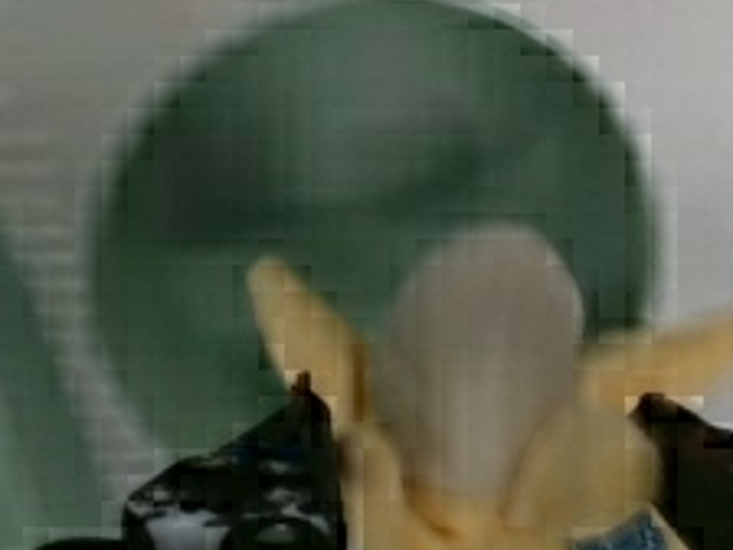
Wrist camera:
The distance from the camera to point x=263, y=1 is 0.291 m.
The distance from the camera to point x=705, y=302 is 0.282 m.
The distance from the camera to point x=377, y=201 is 0.285 m.
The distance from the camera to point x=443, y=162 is 0.285 m.
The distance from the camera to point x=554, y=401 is 0.162 m.
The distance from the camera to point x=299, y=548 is 0.108 m.
